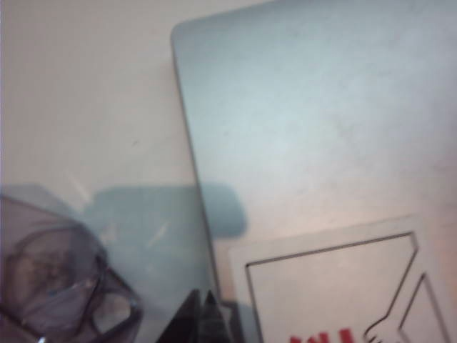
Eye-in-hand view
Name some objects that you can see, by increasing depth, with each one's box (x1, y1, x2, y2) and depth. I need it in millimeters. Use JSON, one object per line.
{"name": "silver laptop", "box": [172, 0, 457, 302], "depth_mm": 164}
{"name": "clear plastic object", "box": [0, 197, 142, 343], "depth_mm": 177}

